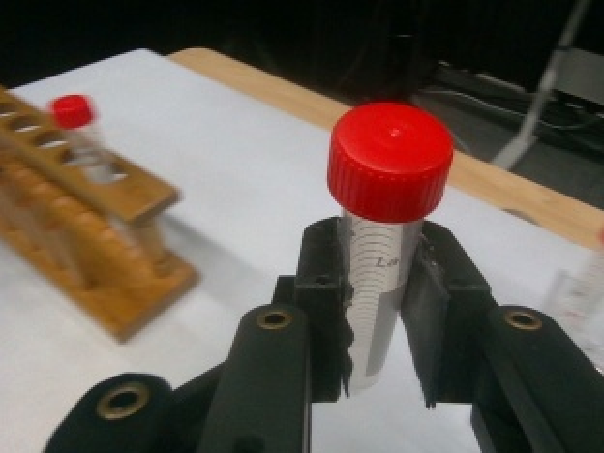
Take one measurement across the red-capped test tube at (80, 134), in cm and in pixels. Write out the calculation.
Actual size ≈ 5.2 cm
Opposite edges: (64, 95), (100, 183)
Size in the image = √((100 - 64)² + (183 - 95)²) = 95 px
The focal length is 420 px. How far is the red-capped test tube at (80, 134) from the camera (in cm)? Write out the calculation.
Distance = focal length · actual size / size in the image = 420 · 5.2 / 95 = 23.0 cm
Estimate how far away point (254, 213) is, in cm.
36.5
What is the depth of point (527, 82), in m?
1.97
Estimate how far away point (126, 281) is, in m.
0.28
